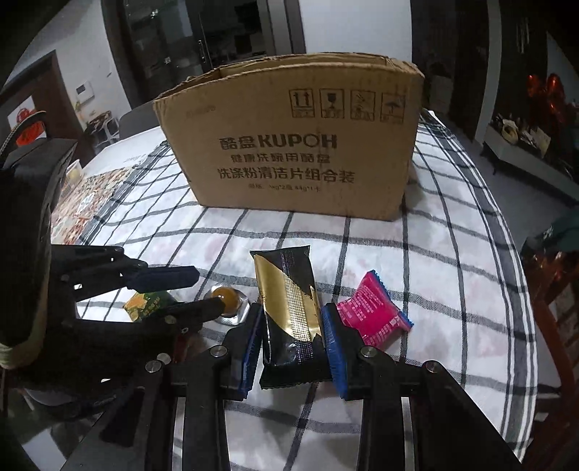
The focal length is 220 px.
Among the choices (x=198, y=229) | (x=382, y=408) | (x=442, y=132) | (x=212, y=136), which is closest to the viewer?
(x=382, y=408)

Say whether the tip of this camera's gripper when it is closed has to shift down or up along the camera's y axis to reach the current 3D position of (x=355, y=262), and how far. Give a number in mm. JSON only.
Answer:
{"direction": "up", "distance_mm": 25}

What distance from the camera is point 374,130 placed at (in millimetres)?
141

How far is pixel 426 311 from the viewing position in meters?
0.156

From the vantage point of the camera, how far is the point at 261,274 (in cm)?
13.3

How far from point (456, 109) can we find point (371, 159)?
10.969 ft

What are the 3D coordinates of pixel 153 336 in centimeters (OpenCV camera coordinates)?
(-7.1, 4.4, 9.1)

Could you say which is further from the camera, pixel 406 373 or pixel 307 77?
pixel 307 77

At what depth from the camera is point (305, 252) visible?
0.147m

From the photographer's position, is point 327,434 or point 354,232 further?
point 354,232

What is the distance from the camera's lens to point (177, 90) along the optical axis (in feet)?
0.564

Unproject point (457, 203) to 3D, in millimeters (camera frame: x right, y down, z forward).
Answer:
(209, -58, 222)

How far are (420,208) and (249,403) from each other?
25.6 cm

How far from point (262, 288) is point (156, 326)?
6.5 centimetres

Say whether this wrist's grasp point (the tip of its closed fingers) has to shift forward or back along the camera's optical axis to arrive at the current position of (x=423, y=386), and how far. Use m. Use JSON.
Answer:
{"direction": "back", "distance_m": 0.071}

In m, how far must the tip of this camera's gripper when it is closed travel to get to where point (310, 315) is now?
0.016

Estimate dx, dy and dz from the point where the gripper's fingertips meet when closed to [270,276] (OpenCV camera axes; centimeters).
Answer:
(-1.5, -2.1, 0.2)

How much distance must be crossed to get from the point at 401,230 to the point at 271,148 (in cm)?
14.9

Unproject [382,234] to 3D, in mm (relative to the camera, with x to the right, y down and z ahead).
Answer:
(89, -15, 209)

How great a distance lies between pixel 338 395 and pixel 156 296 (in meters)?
0.173

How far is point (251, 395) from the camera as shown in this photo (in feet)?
0.448

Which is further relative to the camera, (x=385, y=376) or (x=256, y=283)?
(x=256, y=283)

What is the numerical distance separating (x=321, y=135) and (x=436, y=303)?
0.167 meters

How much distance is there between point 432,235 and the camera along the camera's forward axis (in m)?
0.200

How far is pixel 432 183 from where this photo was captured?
0.816ft

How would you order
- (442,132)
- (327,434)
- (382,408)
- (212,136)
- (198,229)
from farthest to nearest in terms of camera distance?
(442,132) > (198,229) > (212,136) > (327,434) > (382,408)

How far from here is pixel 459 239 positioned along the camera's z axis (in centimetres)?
19.1
